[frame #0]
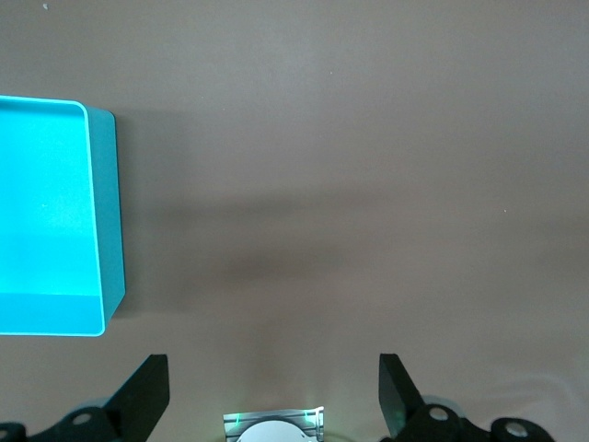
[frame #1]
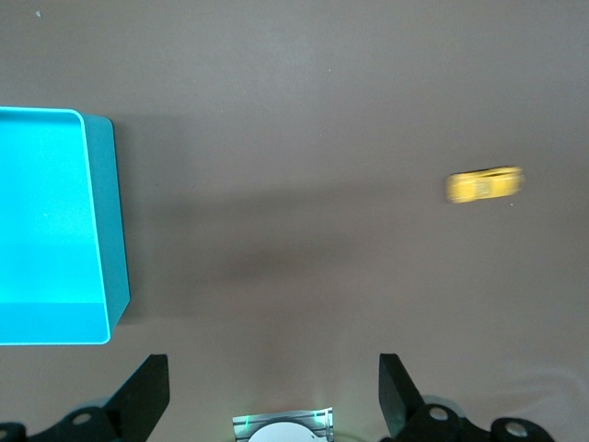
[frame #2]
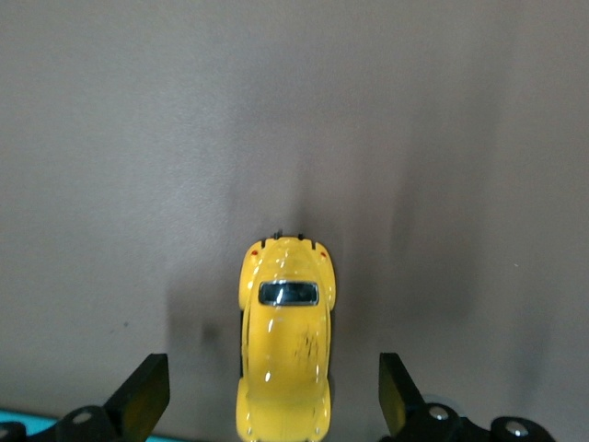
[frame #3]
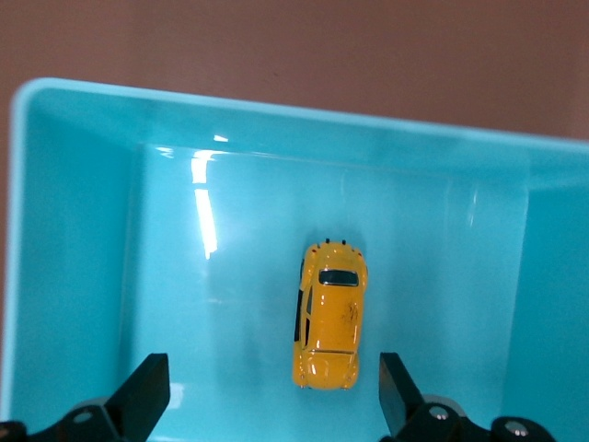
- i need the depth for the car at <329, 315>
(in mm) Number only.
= 215
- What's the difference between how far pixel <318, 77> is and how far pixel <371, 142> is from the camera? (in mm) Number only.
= 54
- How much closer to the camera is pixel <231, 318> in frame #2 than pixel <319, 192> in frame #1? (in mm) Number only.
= 325
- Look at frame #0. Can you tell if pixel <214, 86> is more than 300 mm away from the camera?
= Yes.
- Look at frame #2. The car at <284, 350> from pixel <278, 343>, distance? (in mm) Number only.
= 4
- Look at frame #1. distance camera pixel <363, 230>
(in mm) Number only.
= 531
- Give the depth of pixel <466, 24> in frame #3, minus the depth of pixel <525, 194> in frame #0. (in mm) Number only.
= -292
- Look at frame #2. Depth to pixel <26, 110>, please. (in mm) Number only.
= 167
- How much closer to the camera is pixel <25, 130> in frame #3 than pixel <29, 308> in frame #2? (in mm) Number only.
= 30
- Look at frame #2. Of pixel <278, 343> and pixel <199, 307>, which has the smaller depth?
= pixel <278, 343>
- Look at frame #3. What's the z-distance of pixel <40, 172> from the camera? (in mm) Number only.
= 160
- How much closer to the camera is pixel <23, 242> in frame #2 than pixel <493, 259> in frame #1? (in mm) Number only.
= 389
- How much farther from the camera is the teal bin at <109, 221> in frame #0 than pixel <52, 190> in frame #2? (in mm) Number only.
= 286
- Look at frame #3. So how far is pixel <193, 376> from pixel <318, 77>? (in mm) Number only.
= 227
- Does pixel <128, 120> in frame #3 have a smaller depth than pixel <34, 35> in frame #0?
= Yes.
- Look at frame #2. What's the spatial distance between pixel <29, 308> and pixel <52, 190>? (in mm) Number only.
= 61
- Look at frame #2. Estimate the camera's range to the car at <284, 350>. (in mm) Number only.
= 149
